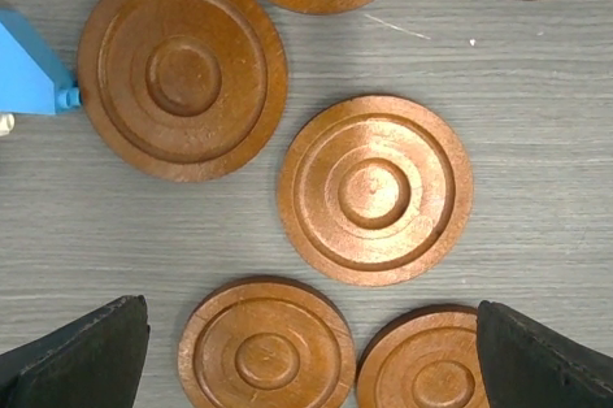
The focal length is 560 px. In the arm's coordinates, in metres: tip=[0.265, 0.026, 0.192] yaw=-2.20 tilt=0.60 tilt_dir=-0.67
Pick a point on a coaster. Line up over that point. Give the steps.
Coaster: at (183, 70)
Spot straight below the gripper: (306, 189)
Gap right in the image: about -0.064 m
Gap up in the image: about 0.064 m
Image right, in the arm's axes = (cos(yaw), sin(yaw)) = (cos(-2.20), sin(-2.20)) = (-0.589, -0.808)
Image up, in the arm's axes = (-sin(yaw), cos(yaw)) = (0.808, -0.589)
Move = gap right * image right + gap up * image up = -0.064 * (-0.589, -0.808) + 0.064 * (0.808, -0.589) = (0.089, 0.014) m
Target = tip + move = (0.265, 0.026) + (0.089, 0.014) = (0.354, 0.040) m
Distance to move = sqrt(0.089^2 + 0.014^2) = 0.090 m
Lined up already (within 0.02 m)? 0.090 >= 0.02, so no
